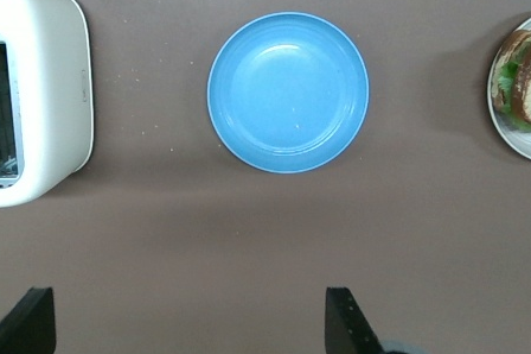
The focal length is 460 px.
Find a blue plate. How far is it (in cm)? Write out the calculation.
Position in the image: (289, 87)
Edges: (208, 92), (368, 92)
Apparent size = 368 - 208 = 160 px
Physical size ≈ 19.8 cm
Distance from the camera = focal length × physical size / apparent size = 460 × 19.8 / 160 = 56.9 cm
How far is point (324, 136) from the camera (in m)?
0.588
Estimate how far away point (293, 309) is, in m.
0.636
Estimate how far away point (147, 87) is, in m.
0.589
